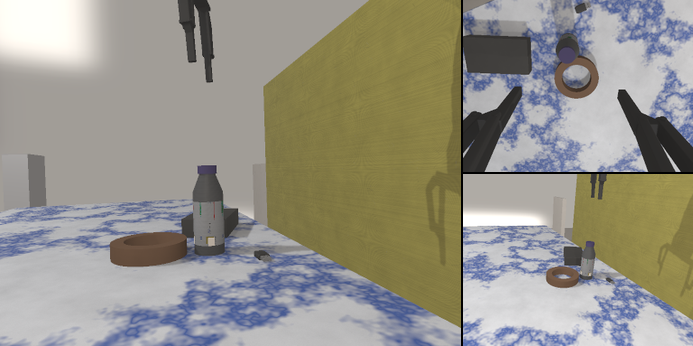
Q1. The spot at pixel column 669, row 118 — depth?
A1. 52.7 cm

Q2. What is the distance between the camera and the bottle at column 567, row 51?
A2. 29.6 cm

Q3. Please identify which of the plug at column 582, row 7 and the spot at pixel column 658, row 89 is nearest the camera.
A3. the plug at column 582, row 7

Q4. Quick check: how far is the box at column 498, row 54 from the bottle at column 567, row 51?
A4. 19.6 cm

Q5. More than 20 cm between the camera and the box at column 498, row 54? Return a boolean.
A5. true

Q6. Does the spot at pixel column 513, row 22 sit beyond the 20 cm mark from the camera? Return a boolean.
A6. true

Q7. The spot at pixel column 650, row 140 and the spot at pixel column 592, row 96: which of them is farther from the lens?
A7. the spot at pixel column 592, row 96

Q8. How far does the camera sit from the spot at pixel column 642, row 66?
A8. 45.5 cm

